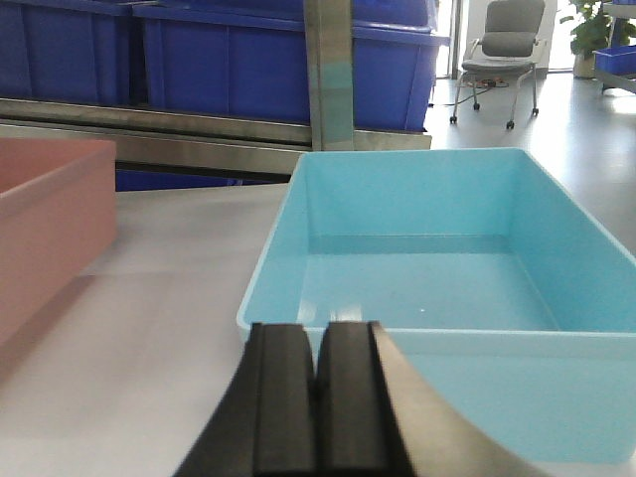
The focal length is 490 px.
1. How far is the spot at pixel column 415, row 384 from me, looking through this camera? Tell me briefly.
8.7 cm from the camera.
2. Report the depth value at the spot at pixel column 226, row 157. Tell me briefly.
I'd say 74.3 cm.
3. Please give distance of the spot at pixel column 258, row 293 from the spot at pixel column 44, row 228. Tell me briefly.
Estimated: 20.6 cm.
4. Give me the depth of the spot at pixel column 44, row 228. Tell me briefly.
40.2 cm from the camera.
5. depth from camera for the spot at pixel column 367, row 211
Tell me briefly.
Somewhere near 58.0 cm.
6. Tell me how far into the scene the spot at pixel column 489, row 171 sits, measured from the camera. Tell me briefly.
Depth: 54.1 cm.
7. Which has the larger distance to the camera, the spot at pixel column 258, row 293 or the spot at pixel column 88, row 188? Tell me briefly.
The spot at pixel column 88, row 188 is deeper.
